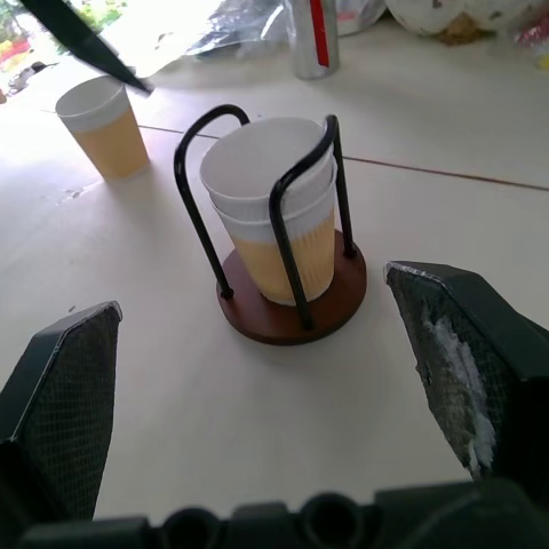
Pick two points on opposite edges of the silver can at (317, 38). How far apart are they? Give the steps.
Physical size ≈ 5.0 cm
Edges: (291, 41), (339, 36)
Size in pixels = sqrt((339 - 291)^2 + (41 - 36)^2) = 48 px
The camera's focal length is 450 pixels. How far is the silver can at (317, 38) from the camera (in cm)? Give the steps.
Depth = focal length * physical size / size in pixels = 450 * 5.0 / 48 = 46.9 cm
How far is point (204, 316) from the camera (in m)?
0.305
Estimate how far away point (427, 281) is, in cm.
8.1
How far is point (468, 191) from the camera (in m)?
0.320
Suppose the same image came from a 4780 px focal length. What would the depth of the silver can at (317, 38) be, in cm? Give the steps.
Depth = focal length * physical size / size in pixels = 4780 * 5.0 / 48 = 497.9 cm
